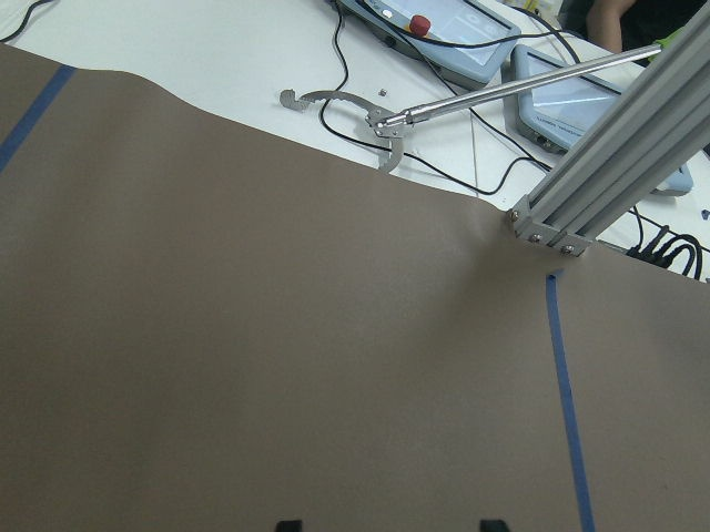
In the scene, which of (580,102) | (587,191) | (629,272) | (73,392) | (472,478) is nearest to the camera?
(73,392)

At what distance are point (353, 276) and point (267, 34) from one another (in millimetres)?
444

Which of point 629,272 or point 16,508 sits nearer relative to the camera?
point 16,508

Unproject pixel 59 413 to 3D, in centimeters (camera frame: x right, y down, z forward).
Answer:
(-14.4, 7.0, 25.0)

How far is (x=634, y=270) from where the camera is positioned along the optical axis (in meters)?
0.481

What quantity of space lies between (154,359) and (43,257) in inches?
3.40

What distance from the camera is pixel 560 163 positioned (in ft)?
1.322

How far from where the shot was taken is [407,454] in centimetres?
30.2

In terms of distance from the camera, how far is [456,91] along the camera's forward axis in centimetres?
75.0

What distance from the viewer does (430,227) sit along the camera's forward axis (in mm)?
416

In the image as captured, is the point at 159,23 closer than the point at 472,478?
No

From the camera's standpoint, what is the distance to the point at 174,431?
264 millimetres

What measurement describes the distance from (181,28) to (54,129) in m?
0.331

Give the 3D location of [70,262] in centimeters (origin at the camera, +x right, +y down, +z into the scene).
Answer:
(-16.2, -0.4, 29.3)

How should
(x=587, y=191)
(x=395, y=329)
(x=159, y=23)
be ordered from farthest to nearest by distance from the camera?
(x=159, y=23) > (x=587, y=191) > (x=395, y=329)

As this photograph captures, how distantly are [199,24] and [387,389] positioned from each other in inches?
20.55

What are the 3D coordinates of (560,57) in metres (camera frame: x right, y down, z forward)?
(0.383, -0.396, 0.962)

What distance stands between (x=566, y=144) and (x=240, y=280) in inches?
22.62

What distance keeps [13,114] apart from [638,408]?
1.588 feet

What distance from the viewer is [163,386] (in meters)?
0.275

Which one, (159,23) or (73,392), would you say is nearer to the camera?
(73,392)

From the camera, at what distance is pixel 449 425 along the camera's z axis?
1.059 ft

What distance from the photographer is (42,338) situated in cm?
26.6
